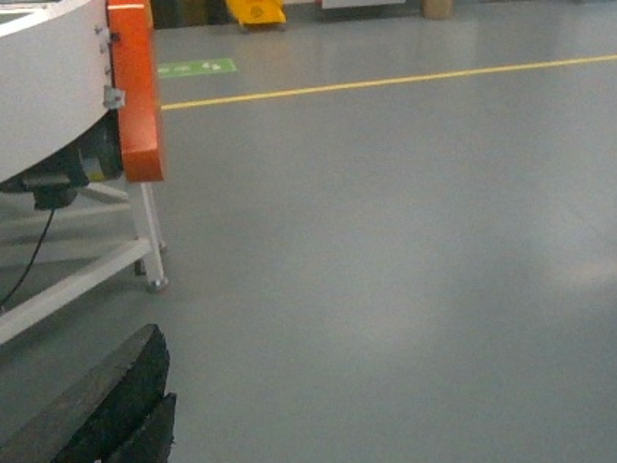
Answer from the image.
point (167, 425) depth (meters) ... 0.12
point (103, 147) → point (125, 166) length (meters) ... 0.06
less depth (point (62, 8) vs point (103, 147)) ... point (62, 8)
